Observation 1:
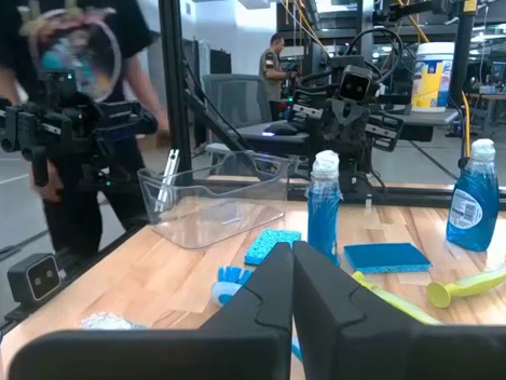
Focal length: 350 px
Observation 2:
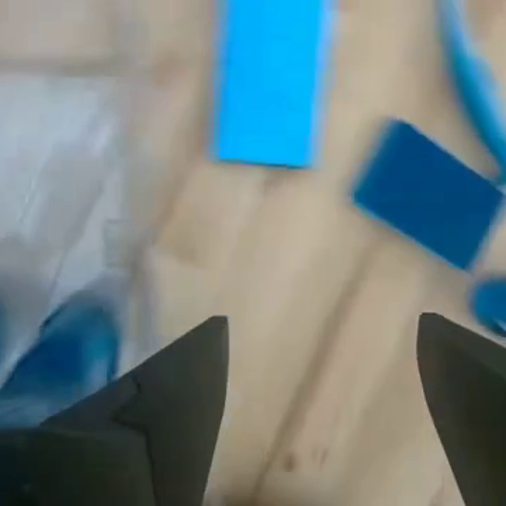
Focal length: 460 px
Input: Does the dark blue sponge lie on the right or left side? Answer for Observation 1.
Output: right
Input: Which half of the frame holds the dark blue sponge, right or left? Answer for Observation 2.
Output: right
